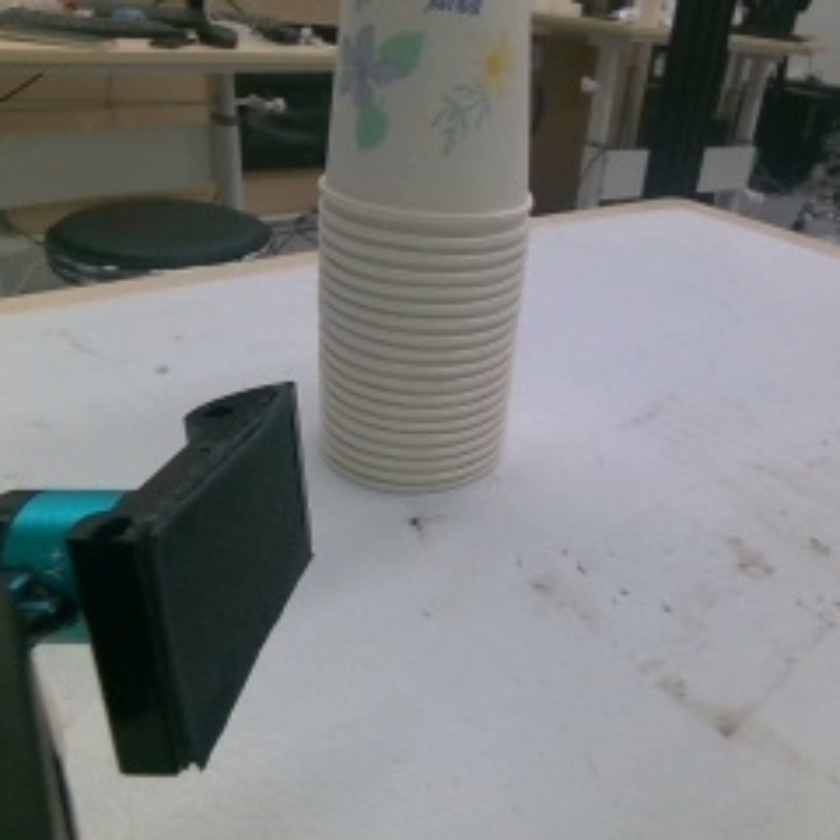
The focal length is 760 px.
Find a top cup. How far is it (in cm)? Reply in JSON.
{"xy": [428, 124], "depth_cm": 21.8}
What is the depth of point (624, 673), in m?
0.215
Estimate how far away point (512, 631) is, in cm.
22.5
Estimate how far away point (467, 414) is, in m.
0.274
